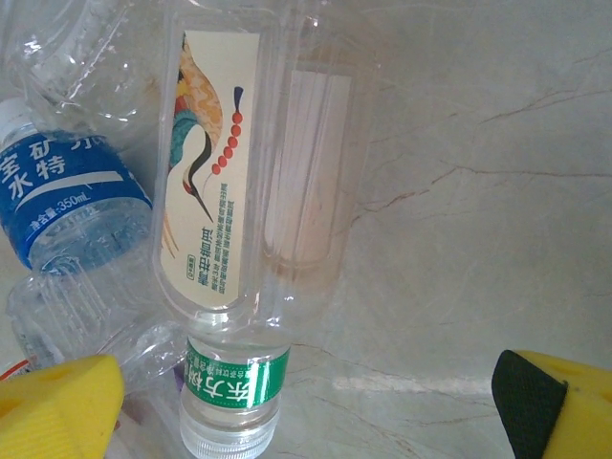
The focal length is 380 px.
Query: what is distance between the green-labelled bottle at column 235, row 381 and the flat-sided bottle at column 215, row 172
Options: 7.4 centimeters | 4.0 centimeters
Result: 7.4 centimeters
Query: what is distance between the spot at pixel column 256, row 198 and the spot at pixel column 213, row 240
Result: 1.9 centimeters
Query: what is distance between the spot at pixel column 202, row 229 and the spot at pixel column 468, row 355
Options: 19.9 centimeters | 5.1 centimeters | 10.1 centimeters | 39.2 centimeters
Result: 10.1 centimeters
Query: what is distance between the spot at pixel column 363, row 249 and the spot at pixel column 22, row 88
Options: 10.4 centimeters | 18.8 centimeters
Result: 18.8 centimeters
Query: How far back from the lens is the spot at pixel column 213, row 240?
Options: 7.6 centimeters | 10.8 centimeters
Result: 10.8 centimeters
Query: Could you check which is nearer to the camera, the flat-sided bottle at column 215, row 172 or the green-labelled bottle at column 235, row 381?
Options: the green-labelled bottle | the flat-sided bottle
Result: the flat-sided bottle
